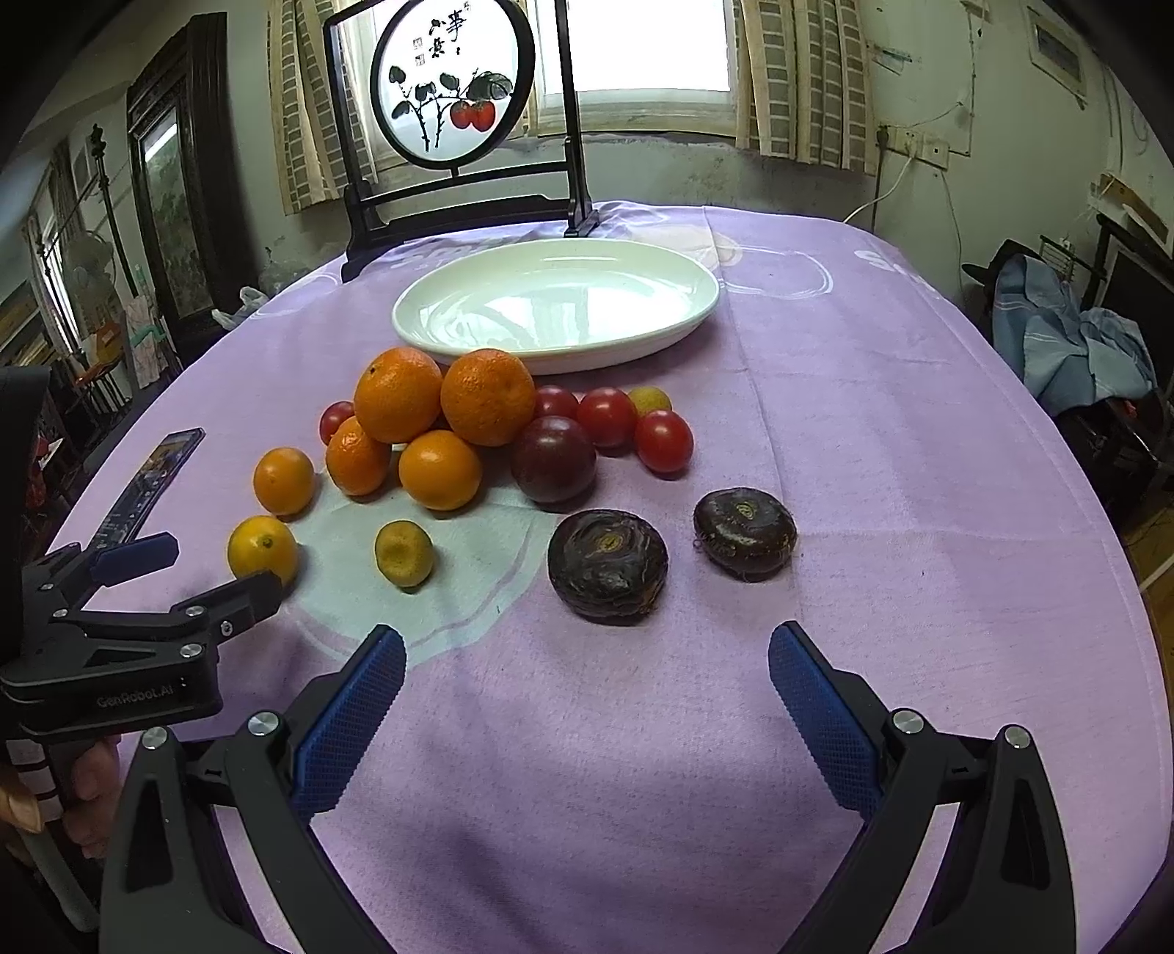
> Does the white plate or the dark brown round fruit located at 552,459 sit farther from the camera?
the white plate
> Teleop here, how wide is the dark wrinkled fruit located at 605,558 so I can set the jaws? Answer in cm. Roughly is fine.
roughly 4 cm
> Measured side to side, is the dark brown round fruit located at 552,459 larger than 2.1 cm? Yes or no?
yes
